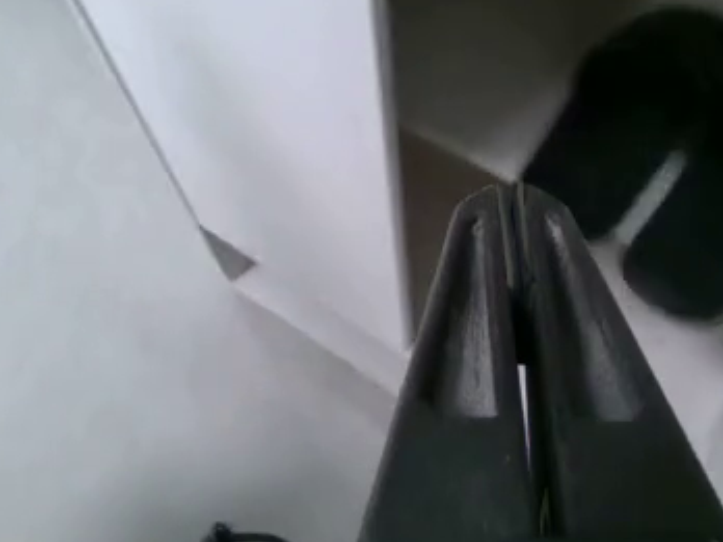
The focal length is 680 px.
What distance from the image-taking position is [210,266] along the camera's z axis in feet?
2.60

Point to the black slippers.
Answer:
(694,165)

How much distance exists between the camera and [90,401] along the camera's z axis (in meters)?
0.75

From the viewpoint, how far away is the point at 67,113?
3.132ft

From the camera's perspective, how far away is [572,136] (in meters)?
0.39

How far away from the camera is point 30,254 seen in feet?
2.78

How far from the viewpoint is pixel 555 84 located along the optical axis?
42.4 centimetres
